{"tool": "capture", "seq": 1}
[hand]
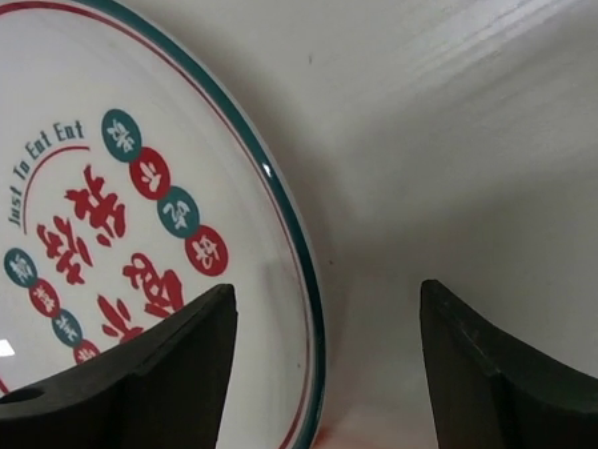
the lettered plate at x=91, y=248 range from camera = 21.9 cm
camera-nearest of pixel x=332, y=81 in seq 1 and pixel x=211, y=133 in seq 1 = pixel x=332, y=81 in seq 1
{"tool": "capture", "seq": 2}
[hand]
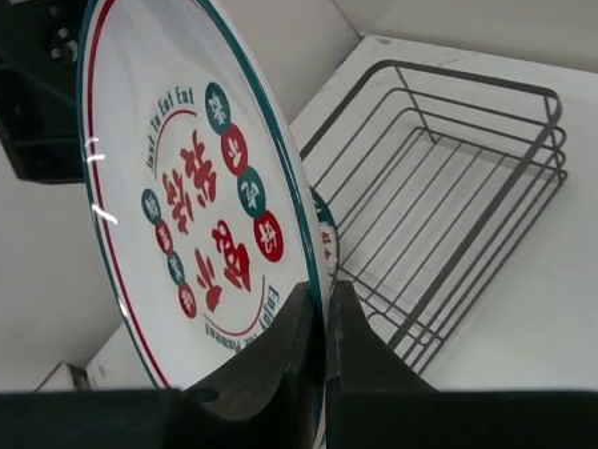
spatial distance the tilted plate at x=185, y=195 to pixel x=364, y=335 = 14.2 cm
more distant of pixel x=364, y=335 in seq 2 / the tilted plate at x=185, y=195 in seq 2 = the tilted plate at x=185, y=195 in seq 2
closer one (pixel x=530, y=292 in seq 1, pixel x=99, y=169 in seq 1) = pixel x=530, y=292 in seq 1
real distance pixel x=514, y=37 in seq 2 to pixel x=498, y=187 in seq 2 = 19.5 cm
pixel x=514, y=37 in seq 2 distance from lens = 58.6 cm
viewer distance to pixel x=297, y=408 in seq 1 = 18.4 cm
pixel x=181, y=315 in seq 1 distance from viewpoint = 11.8 cm
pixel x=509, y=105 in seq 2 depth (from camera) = 57.0 cm
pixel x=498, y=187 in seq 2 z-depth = 52.1 cm
